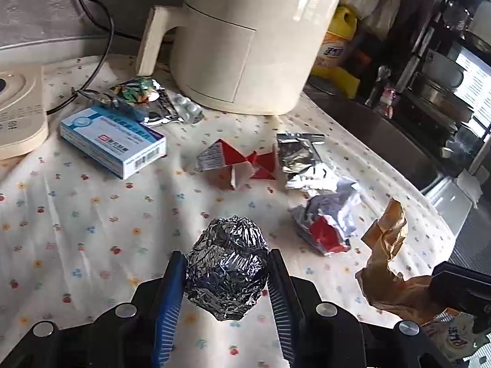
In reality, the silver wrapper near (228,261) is 4 cm wide.
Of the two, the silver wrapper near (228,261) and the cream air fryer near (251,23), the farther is the cream air fryer.
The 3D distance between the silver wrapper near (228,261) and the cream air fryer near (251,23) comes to 30 cm.
